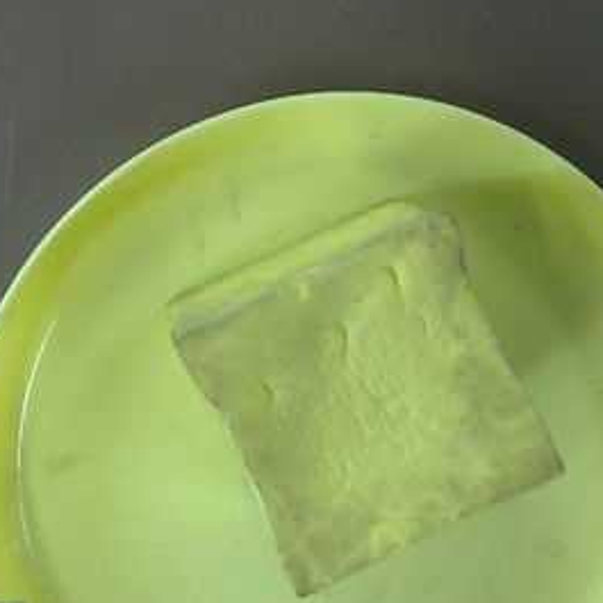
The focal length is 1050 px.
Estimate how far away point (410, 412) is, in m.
0.21
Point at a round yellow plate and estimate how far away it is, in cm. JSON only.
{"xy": [78, 595], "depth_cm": 26.0}
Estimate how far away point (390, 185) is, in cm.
26.2
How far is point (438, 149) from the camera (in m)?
0.26
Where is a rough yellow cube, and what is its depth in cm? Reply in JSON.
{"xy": [360, 397], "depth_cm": 20.9}
